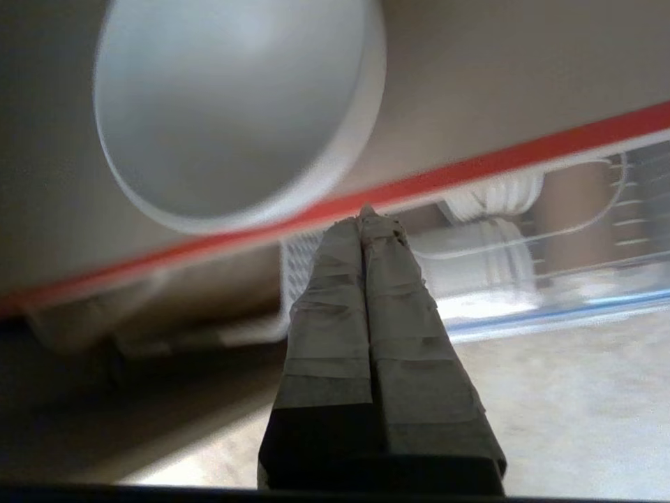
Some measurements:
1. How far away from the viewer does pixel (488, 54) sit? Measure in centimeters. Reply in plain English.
Maybe 18.3 cm.
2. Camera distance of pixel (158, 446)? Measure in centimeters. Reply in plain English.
That's 29.8 cm.
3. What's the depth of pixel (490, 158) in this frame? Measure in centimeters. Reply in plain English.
17.9 cm or so.
